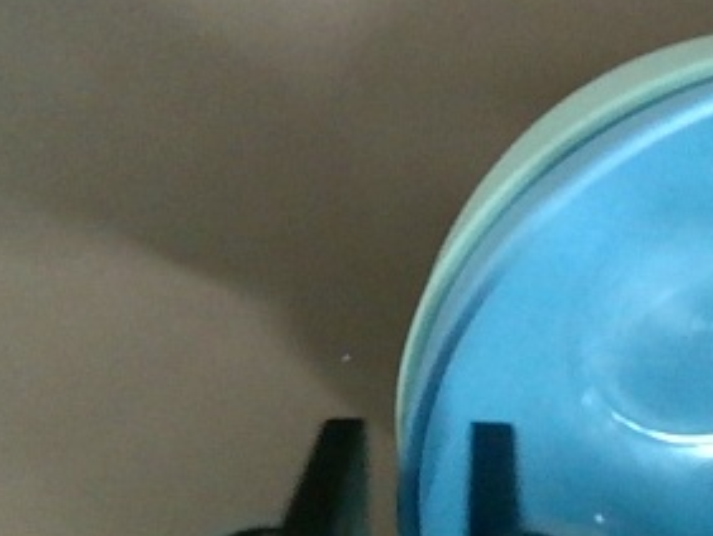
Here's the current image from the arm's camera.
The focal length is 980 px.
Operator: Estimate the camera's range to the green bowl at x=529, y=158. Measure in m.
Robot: I'd say 0.138 metres.
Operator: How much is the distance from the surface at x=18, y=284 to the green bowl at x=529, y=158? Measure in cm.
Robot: My estimate is 13.1 centimetres.
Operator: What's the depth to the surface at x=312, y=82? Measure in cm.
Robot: It's 19.7 centimetres away.
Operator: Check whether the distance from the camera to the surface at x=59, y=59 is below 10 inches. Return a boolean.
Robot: True
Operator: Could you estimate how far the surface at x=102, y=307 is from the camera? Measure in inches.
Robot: Estimated at 8.9 inches.
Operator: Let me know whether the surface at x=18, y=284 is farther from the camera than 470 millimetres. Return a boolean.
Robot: False
